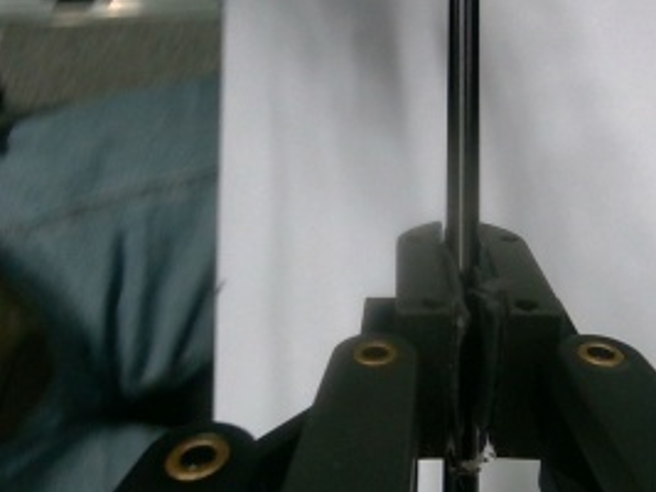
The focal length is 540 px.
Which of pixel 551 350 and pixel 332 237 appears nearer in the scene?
pixel 551 350

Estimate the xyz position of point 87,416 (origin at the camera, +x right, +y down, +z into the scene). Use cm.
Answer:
(-13.7, 9.9, 32.8)

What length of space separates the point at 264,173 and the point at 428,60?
9.5cm

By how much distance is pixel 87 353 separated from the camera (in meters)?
0.338

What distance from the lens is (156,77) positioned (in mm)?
1195

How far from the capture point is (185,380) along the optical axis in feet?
1.242

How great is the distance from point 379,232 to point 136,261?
7.32 inches

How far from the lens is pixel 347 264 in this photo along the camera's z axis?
0.197 metres

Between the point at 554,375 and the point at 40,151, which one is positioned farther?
the point at 40,151

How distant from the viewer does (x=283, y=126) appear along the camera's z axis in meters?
0.233

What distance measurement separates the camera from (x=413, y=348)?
73 mm

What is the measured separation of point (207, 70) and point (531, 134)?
1.082 m

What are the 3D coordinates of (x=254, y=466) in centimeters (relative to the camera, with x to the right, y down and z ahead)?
(-0.8, 2.4, 5.9)

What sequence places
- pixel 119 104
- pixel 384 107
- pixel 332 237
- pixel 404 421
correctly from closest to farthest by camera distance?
pixel 404 421 → pixel 332 237 → pixel 384 107 → pixel 119 104

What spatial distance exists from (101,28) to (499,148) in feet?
4.262

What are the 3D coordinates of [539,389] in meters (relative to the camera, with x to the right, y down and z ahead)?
(0.031, 0.021, 0.074)

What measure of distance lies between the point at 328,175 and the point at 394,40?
8.4cm

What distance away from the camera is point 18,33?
1.303m

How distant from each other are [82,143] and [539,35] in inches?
10.64

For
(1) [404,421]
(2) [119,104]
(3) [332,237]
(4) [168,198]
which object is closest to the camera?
(1) [404,421]

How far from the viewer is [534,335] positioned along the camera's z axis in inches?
2.89

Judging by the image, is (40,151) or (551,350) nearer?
(551,350)

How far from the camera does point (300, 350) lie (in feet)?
0.600
